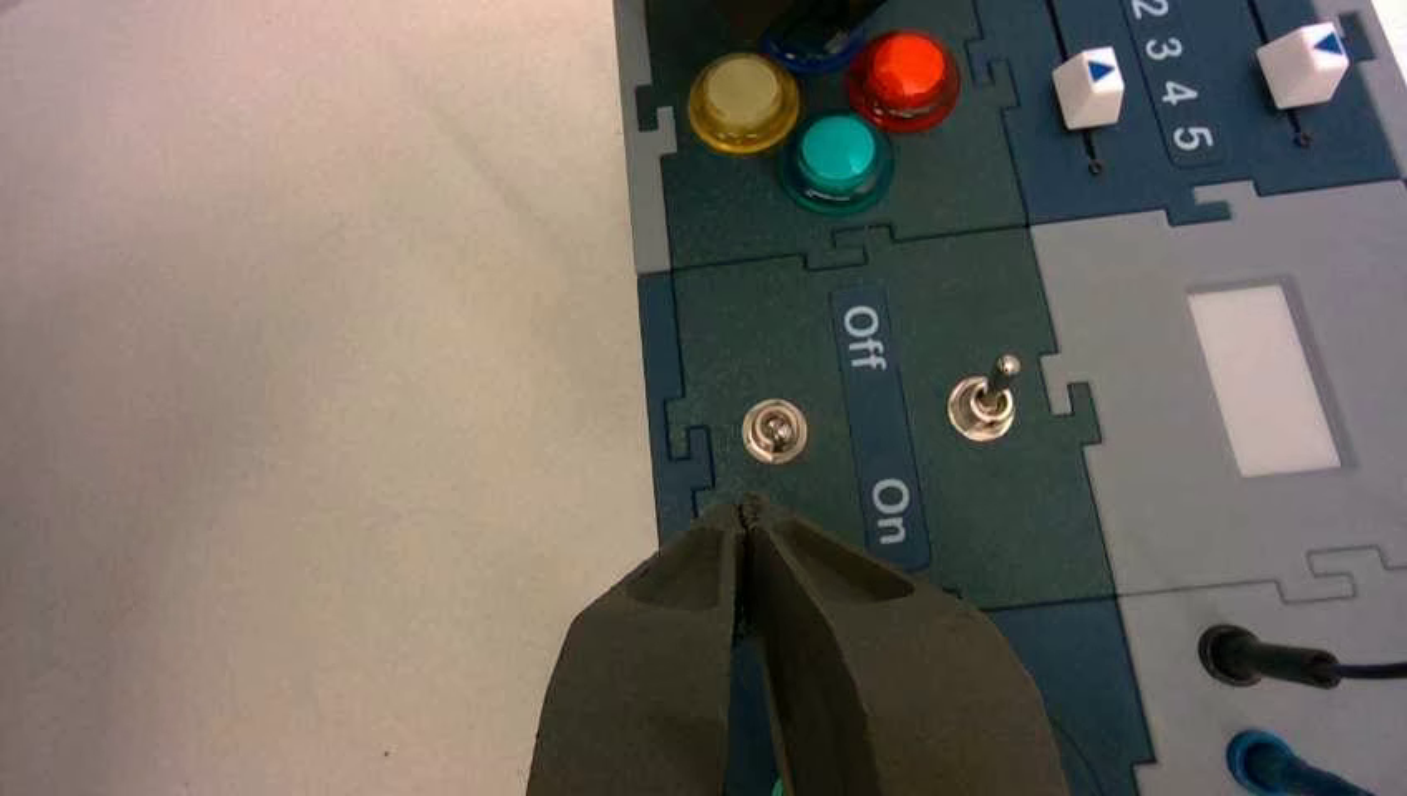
How wide is the bottom switch at pixel (x=774, y=433) where the fingers would close on it? Report lengths in inches. Reply in plain English.
Answer: The estimated width of the bottom switch at pixel (x=774, y=433) is 0.7 inches.
